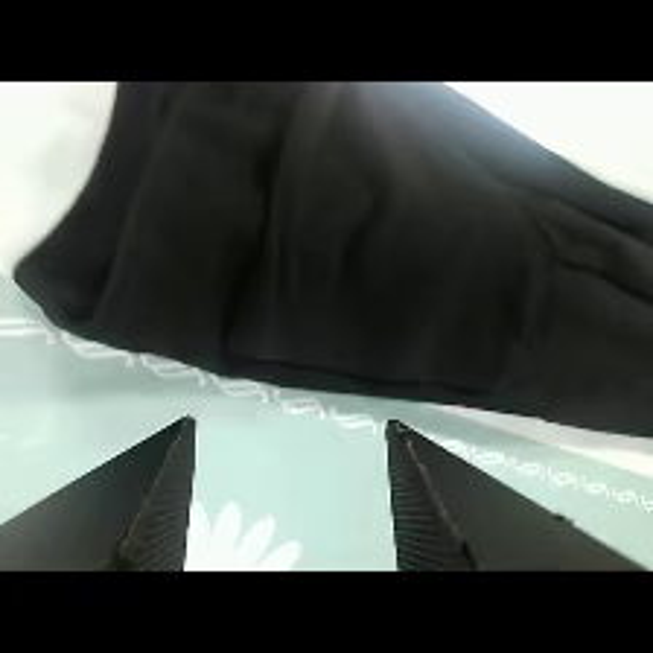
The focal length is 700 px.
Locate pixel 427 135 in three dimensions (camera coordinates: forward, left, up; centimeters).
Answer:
(38.4, -6.7, 11.1)

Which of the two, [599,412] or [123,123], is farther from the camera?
[599,412]

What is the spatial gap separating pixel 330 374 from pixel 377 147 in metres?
0.121

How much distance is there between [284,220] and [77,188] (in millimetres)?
97

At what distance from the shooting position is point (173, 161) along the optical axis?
1.019ft

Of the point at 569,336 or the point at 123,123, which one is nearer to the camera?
the point at 123,123

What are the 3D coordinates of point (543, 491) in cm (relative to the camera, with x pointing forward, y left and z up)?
(43.7, -14.9, -9.6)

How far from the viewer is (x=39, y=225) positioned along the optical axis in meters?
0.283

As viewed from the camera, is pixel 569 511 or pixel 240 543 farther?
pixel 569 511

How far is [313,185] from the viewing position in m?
0.347

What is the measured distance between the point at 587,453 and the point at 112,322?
1.059ft

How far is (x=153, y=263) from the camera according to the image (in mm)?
306

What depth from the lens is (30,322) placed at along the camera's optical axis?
28.0cm

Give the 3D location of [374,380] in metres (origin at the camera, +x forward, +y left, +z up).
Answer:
(0.368, -0.037, -0.022)

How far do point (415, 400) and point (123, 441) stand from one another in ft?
0.530

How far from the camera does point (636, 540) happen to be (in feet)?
1.590

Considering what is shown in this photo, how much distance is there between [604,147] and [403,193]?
0.184 metres

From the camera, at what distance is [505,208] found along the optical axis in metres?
0.413

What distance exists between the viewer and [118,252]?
0.976ft

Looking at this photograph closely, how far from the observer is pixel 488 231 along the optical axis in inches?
15.91

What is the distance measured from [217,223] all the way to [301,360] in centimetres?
7.8
